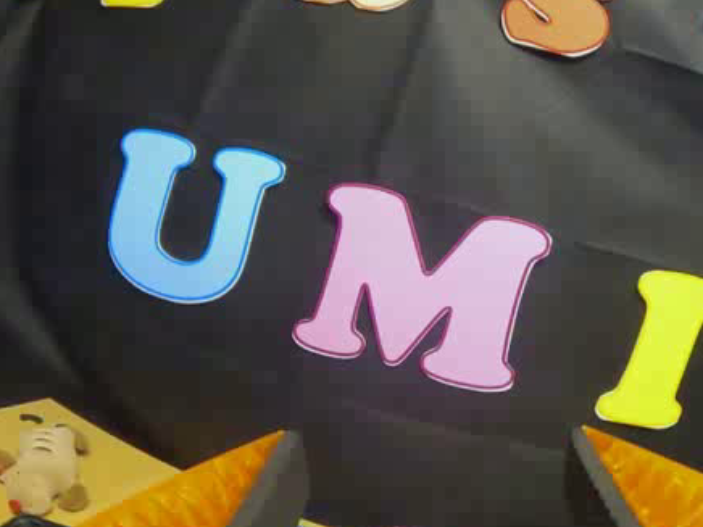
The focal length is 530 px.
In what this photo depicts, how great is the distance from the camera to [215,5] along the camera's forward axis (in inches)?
36.69

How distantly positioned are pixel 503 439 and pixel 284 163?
2.081 ft

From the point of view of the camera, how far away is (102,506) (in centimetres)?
67.6

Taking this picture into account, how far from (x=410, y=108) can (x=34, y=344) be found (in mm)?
1009

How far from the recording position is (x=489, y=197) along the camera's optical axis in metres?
0.796

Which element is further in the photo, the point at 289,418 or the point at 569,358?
the point at 289,418

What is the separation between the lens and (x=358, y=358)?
33.20 inches

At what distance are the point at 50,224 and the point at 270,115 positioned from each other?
571mm

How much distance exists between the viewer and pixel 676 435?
717 mm

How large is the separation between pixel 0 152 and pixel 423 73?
1.007 metres

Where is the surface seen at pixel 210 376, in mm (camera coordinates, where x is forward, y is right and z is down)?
(912, -258, 232)

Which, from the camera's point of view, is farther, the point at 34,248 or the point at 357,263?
the point at 34,248

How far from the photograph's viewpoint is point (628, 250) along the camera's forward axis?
2.443 feet

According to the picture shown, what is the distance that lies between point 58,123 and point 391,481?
1067mm

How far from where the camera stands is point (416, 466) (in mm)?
816

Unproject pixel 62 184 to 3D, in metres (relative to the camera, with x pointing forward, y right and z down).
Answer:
(1.014, -0.635, -0.176)

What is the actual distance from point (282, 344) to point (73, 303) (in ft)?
1.612

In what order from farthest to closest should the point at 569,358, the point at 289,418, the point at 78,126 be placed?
the point at 78,126 → the point at 289,418 → the point at 569,358

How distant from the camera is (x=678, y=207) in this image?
28.58 inches

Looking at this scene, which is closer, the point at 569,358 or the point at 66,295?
the point at 569,358

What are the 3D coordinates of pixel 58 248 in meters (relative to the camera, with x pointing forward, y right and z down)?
(1.016, -0.634, -0.022)

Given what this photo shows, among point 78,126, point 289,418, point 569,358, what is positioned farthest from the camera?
point 78,126

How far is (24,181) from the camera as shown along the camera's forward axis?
1.043 m
